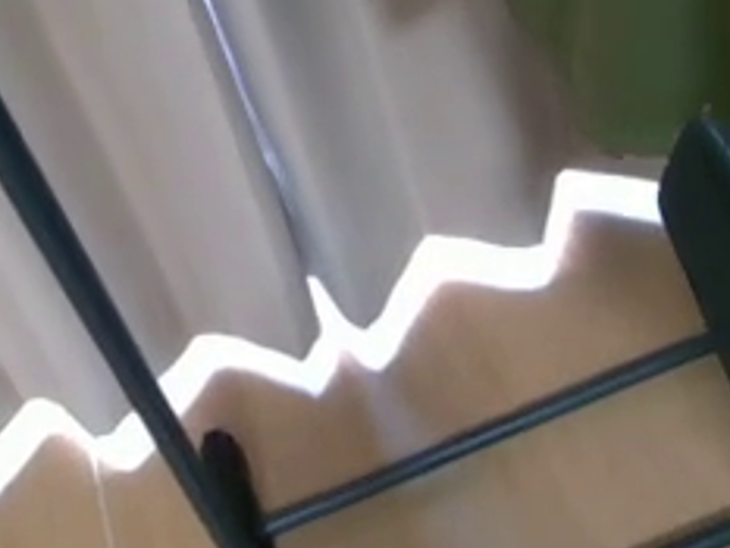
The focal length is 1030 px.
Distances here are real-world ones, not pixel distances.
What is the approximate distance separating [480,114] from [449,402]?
272mm

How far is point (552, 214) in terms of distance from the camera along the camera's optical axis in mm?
980

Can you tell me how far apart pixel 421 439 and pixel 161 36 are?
44.8 cm

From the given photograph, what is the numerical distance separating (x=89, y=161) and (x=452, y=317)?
41.6cm

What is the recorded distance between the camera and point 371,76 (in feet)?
2.589

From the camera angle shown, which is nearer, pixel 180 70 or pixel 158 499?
pixel 180 70

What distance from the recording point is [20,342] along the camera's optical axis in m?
0.844

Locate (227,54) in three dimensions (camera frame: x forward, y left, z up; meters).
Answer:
(0.716, 0.099, 0.157)

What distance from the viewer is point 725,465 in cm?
89.1

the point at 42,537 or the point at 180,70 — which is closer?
the point at 180,70

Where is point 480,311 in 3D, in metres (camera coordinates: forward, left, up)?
(1.021, -0.108, -0.034)

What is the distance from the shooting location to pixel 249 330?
0.919 m

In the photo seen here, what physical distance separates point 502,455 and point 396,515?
106 millimetres

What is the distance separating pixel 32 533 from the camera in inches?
37.62

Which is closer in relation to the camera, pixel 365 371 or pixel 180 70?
pixel 180 70

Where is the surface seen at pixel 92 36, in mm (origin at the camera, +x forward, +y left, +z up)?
(675, 187, 164)

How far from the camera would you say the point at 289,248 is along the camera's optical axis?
0.865m

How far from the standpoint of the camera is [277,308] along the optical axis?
0.913 meters

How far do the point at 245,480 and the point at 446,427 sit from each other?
18.7 centimetres

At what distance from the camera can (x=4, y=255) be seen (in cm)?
76.4

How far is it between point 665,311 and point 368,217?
30.0cm
